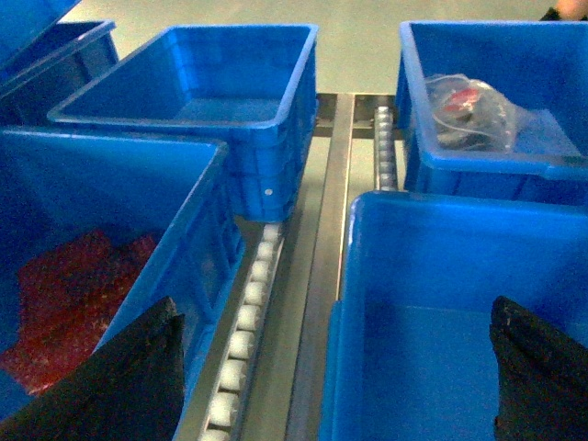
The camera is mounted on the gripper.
Along the viewing direction, how far away is point x=51, y=239? No need to be exact.
Answer:
0.55 m
For this image, determine the depth of point x=424, y=337. No need to be exact.
Answer:
0.40 m
I need to know which of point x=486, y=184 and point x=308, y=413 is farther from the camera.
Answer:
Point x=486, y=184
Can you tell me whether point x=538, y=363 or point x=28, y=341 is closer to the camera?
Answer:
Point x=538, y=363
What's the camera depth reading for point x=252, y=346? No need to be exact.
Answer:
0.43 m
What's the distance between point x=308, y=413 and point x=28, y=341? No need to be exact.
Answer:
0.32 m
How far is point x=424, y=337 to point x=538, y=363? No need to be exact.
Answer:
0.34 m
Between point x=51, y=239 and point x=252, y=346, how far is it? No need to be exact.
Answer:
0.36 m
